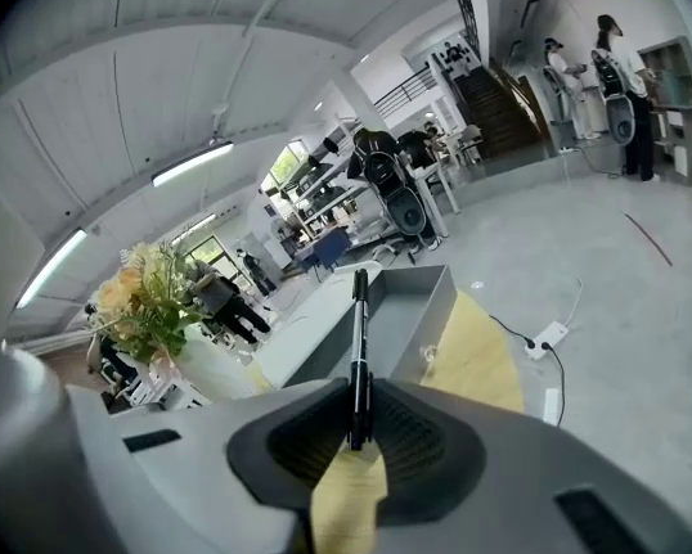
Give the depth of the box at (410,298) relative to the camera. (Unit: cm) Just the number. 30.0
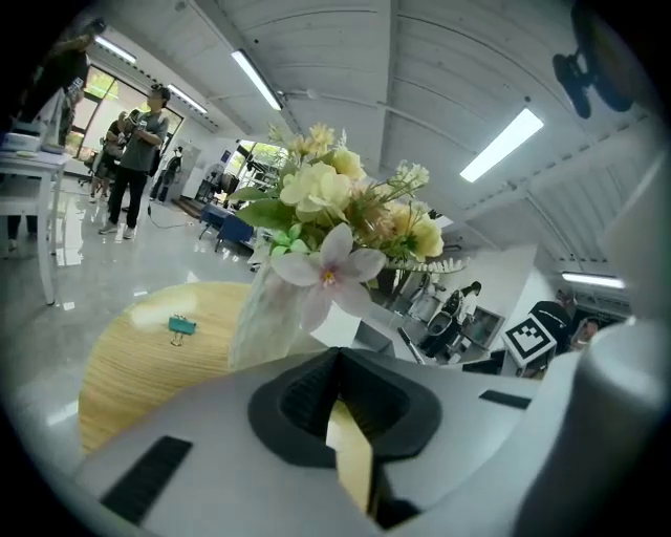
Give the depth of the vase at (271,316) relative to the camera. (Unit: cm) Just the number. 13.8
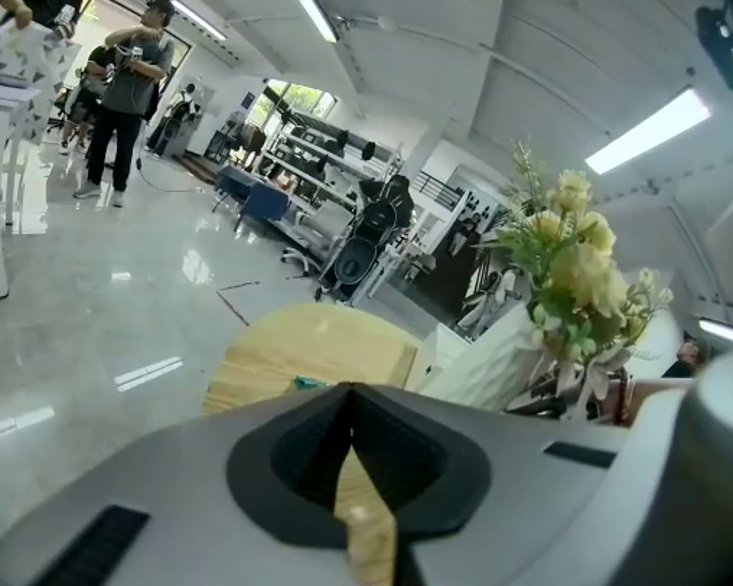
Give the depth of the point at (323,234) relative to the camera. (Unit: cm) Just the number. 247.0
